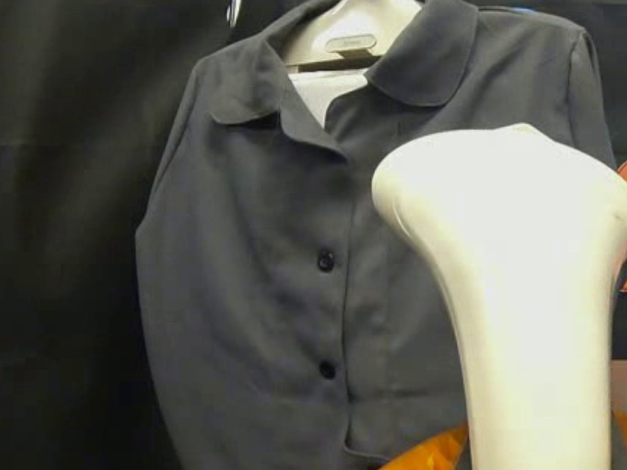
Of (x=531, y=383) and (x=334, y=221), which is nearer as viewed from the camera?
(x=531, y=383)

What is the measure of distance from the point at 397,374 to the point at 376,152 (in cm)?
20.1

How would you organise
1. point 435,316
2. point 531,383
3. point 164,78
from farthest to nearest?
1. point 164,78
2. point 435,316
3. point 531,383

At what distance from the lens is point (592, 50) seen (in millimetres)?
339

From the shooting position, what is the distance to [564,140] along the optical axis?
1.063ft

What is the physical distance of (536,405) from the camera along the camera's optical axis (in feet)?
0.317

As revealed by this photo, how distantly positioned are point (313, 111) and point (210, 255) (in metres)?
0.170

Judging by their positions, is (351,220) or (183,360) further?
(183,360)

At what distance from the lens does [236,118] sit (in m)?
0.441

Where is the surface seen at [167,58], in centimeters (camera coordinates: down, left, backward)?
(-51.1, 45.2, -120.9)

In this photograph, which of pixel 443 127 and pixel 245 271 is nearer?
pixel 443 127

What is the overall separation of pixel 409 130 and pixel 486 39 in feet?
0.379

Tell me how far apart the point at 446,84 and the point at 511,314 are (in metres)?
0.304

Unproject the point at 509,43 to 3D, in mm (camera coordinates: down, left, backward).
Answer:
(-188, -151, -354)

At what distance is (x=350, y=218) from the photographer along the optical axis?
15.13 inches

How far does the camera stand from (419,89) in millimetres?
365

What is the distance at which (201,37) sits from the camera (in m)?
1.356

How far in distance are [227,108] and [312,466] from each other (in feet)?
1.218

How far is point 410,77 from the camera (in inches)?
14.33

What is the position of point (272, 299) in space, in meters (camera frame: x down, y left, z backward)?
(0.061, 0.038, -0.412)

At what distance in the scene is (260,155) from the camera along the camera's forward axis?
0.427 metres

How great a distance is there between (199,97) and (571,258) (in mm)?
454

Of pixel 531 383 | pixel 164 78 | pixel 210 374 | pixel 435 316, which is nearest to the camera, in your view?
pixel 531 383
